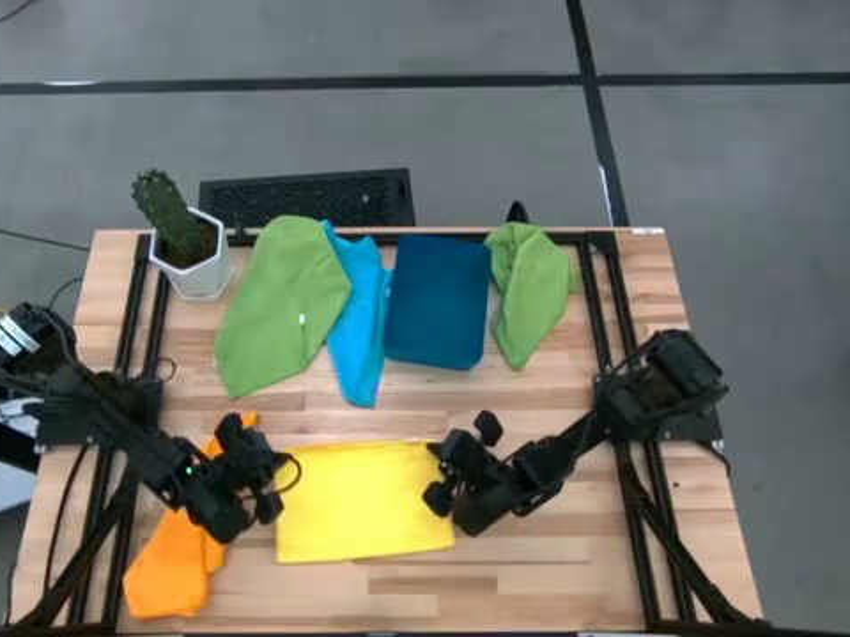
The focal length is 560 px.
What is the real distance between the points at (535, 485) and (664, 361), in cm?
25.3
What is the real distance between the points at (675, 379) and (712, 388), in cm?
4.0
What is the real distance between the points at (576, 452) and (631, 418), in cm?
10.0
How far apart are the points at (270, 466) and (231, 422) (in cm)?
9.7
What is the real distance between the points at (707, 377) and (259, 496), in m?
0.633
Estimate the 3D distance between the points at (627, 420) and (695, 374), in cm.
9.1
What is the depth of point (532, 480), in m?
0.800
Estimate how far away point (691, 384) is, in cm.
65.1
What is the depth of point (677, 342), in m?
0.664
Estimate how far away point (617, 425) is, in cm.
68.3
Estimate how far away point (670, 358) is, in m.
0.664
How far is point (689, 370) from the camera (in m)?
0.653
